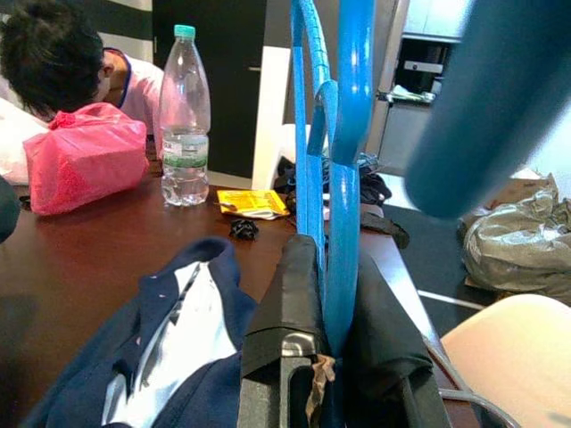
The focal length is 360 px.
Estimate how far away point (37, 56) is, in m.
0.687
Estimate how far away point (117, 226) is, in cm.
50.7
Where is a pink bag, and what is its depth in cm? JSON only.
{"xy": [90, 158], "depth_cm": 51.2}
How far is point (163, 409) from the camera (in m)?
0.196
